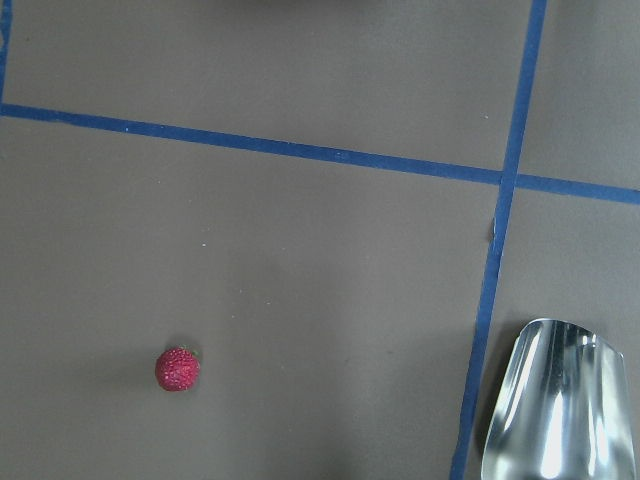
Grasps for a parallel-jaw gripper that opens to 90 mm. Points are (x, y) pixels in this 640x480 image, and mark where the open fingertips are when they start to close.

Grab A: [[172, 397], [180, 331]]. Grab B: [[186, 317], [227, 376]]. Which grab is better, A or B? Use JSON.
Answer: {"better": "A", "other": "misses"}

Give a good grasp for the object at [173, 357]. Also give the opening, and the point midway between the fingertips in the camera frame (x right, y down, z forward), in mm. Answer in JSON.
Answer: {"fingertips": [[160, 337], [202, 394]], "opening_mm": 54, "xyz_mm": [-106, 97, 350]}

